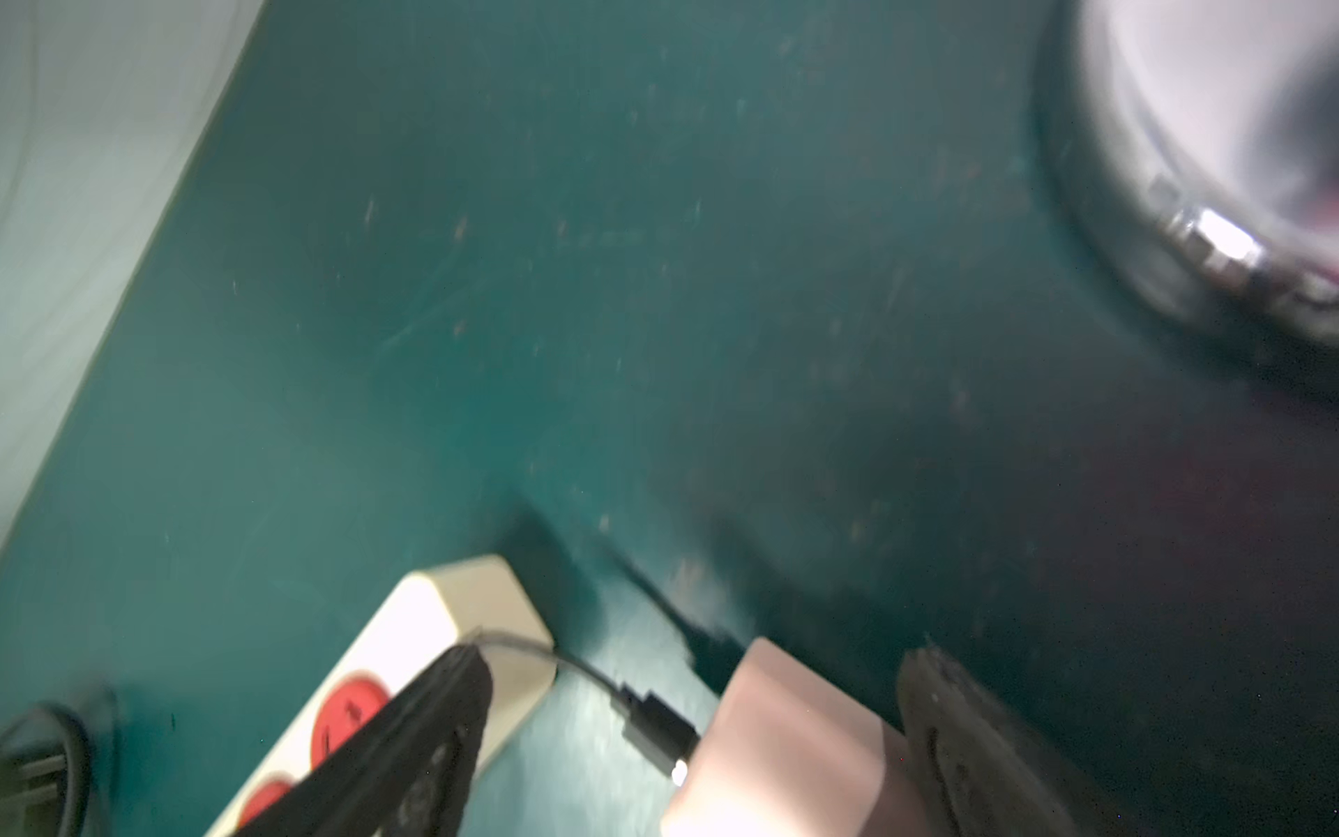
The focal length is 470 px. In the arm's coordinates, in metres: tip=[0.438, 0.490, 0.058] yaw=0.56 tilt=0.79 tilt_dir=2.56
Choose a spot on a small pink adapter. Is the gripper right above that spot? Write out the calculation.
Small pink adapter: at (782, 741)
Going straight down, the gripper lands at: (741, 637)
Gap right in the image ≈ 0.019 m
Gap up in the image ≈ -0.009 m
Image right, in the arm's axes = (cos(yaw), sin(yaw)) = (cos(0.56), sin(0.56)) = (0.847, 0.531)
Image up, in the arm's axes = (-sin(yaw), cos(yaw)) = (-0.531, 0.847)
Move = gap right * image right + gap up * image up = 0.019 * (0.847, 0.531) + (-0.009) * (-0.531, 0.847) = (0.021, 0.002) m
New position = tip + move = (0.438, 0.490) + (0.021, 0.002) = (0.459, 0.492) m
Distance to move = sqrt(0.021^2 + 0.002^2) = 0.021 m
Lined up (within 0.02 m)? 0.021 >= 0.02, so no
